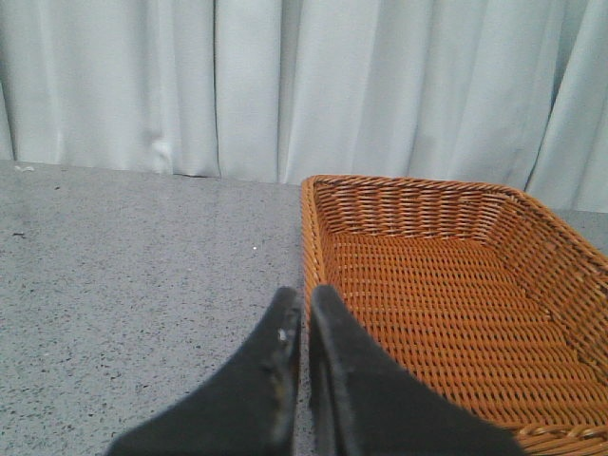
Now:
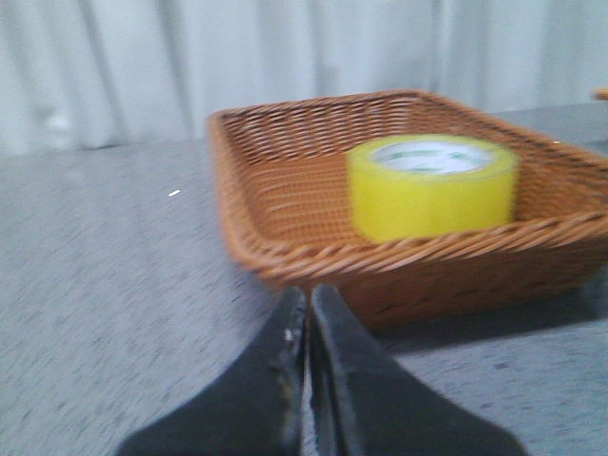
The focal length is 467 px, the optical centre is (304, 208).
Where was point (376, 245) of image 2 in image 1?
hidden
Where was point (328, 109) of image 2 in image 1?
[419, 191]
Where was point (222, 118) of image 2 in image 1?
[316, 183]
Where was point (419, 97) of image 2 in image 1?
[513, 196]
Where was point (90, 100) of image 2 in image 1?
[195, 133]
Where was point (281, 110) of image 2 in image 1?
[373, 185]
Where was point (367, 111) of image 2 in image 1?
[458, 200]
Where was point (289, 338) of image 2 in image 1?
on the gripper
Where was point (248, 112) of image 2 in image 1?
[341, 181]
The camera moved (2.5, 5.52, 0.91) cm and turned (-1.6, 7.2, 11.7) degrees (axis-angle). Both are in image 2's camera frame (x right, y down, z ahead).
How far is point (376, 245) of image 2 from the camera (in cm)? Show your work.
In image 1: hidden, so can't triangulate
Depth ≈ 19.9 cm
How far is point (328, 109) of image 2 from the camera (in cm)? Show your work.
In image 1: (419, 191)
Lens distortion: small
Without the rotation = (419, 191) rotated by (1.6, -7.2, -11.7) degrees = (352, 162)
Parallax in y = 162 − 109 = 53 px
Pixels from centre = 162 − 208 = -46 px
Depth = (focal length × move down − pixels from centre × move ahead) ÷ parallax = (467 × 5.52 − (-46) × 0.91) ÷ 53 = (2577.84 − (-41.86)) ÷ 53 = 2619.7 ÷ 53 = 49.4 cm
